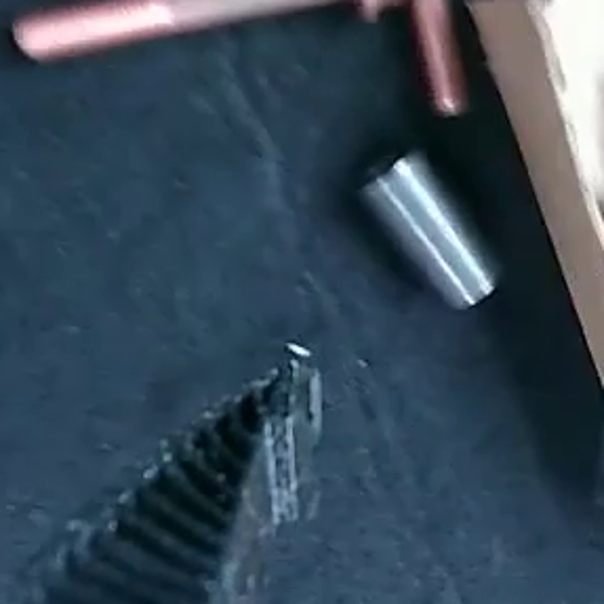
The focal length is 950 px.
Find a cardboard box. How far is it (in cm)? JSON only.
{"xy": [546, 156], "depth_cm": 20.6}
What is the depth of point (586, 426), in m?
0.245
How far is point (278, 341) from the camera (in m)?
0.220
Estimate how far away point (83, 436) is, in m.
0.213
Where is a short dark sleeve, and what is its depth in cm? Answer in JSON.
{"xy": [430, 228], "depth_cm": 20.5}
